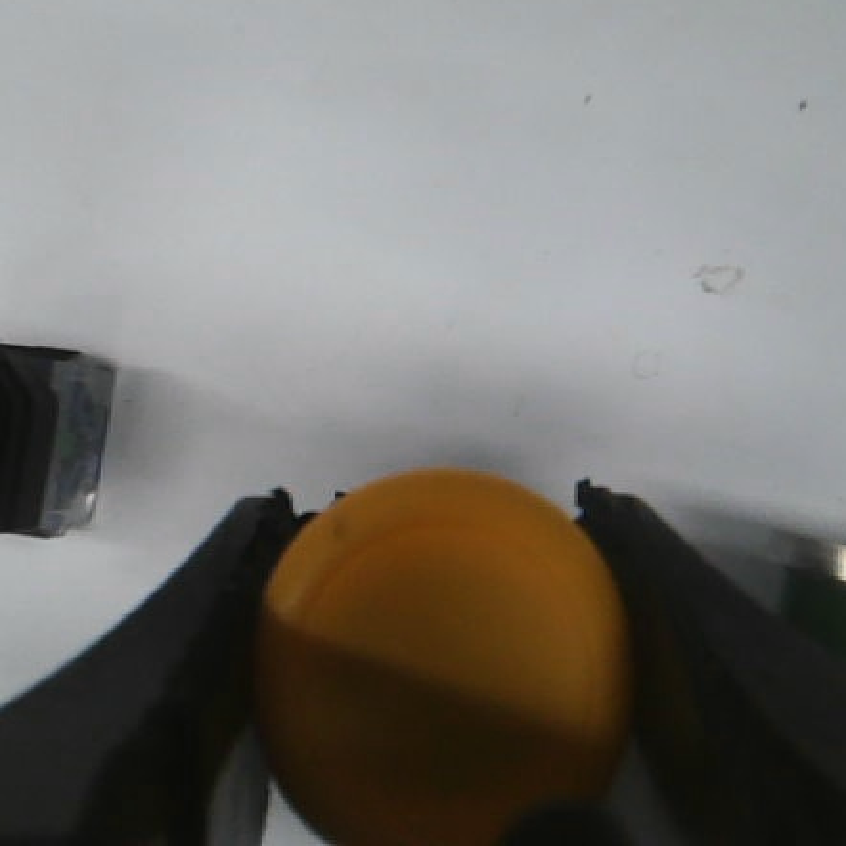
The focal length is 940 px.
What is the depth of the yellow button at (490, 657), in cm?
9.9
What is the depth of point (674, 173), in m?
0.200
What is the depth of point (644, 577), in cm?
10.2
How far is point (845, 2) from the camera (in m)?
0.202
